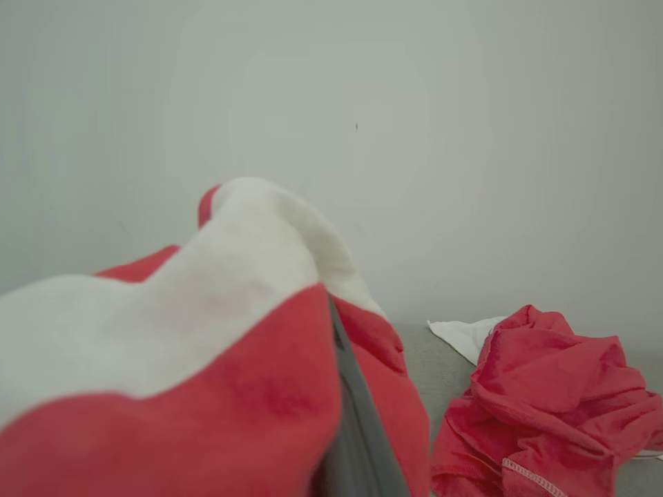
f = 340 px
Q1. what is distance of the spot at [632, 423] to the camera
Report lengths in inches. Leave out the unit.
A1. 9.7

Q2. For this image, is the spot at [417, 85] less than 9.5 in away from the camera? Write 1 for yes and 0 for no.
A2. 0

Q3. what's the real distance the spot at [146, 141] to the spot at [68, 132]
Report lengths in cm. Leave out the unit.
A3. 13.8

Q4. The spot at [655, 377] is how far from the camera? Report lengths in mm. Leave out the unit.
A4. 401

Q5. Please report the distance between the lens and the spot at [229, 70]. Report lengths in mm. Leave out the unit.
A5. 503

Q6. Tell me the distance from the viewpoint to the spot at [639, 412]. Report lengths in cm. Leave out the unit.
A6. 25.4

